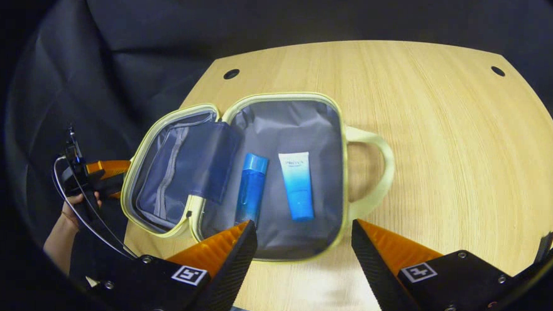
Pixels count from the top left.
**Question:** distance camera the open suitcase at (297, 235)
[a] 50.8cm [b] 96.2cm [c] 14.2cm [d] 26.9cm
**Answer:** [d]

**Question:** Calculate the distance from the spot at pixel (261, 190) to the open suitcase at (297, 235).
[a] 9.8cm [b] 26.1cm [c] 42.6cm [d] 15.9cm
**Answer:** [a]

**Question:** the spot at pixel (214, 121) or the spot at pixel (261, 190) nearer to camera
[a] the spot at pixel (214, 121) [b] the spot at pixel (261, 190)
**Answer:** [b]

